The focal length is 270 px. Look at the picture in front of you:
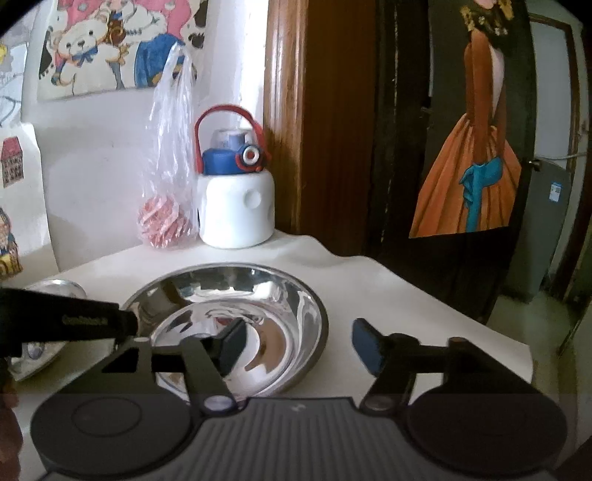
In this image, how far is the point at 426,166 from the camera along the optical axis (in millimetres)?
571

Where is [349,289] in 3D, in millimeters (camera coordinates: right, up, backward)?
(52, -34, -276)

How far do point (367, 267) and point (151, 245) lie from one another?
29.2 centimetres

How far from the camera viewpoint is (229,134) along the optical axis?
0.316 meters

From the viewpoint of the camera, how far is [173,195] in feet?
1.028

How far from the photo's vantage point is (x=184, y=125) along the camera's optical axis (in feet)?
0.901

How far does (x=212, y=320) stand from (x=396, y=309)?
16.7cm

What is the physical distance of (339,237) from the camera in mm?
519

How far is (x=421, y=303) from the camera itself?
25.7 centimetres

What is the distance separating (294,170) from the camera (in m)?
0.393

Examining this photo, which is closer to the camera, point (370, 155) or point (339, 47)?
point (339, 47)

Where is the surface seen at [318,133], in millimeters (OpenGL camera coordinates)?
(30, 189, -390)

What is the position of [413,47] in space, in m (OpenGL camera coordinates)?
(0.250, 0.454, -0.427)

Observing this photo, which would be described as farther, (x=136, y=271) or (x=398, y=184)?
(x=398, y=184)

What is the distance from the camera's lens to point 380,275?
0.977ft

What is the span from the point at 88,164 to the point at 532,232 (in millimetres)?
1811

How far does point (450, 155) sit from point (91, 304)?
73.7cm

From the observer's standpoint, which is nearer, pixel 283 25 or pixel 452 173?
pixel 283 25

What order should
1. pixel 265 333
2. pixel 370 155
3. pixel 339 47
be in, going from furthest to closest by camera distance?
pixel 370 155 > pixel 339 47 > pixel 265 333

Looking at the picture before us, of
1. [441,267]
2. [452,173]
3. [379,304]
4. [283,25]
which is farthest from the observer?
[441,267]

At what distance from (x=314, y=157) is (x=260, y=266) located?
22.7cm

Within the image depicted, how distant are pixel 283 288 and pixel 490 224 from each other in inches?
34.71

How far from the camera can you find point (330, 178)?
0.443 meters
